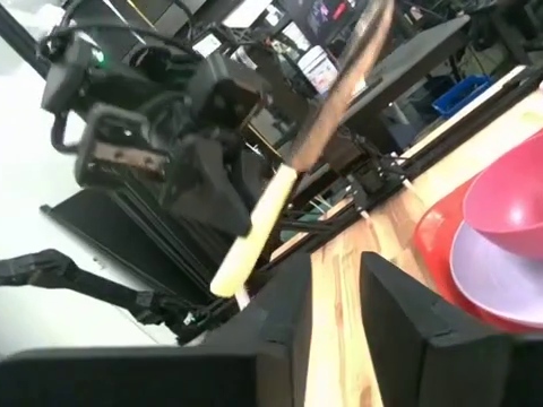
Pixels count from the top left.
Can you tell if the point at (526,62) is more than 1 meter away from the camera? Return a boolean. true
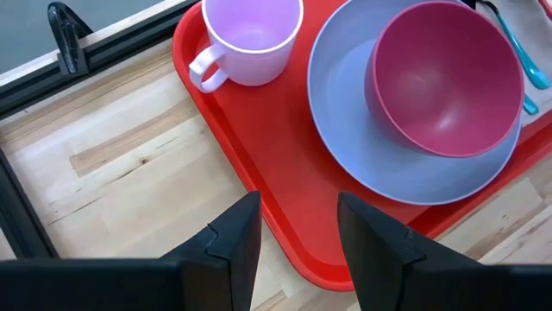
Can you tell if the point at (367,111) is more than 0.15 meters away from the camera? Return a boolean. true
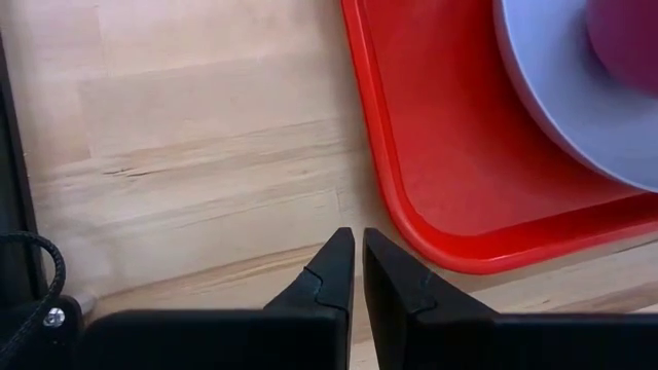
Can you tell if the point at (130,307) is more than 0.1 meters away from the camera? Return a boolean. true
